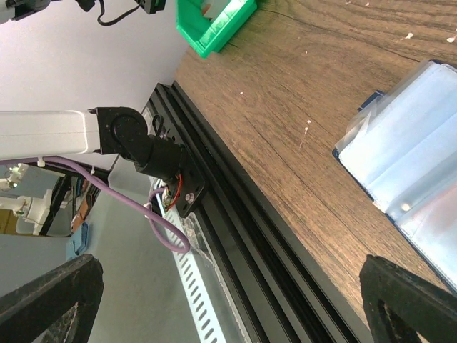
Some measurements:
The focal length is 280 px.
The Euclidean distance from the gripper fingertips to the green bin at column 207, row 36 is 42.7 centimeters.
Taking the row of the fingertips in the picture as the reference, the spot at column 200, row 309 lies below it.
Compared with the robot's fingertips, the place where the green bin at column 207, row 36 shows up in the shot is higher.
